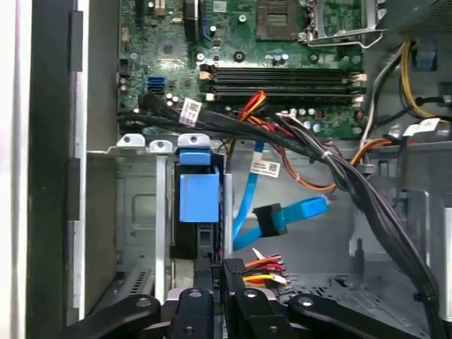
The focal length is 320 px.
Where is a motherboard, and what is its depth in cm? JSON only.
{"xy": [212, 28], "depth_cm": 30.5}
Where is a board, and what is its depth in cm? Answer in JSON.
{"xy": [156, 50], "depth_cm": 31.4}
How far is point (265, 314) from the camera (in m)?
0.098
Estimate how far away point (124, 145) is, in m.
0.169
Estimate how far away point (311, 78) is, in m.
0.304
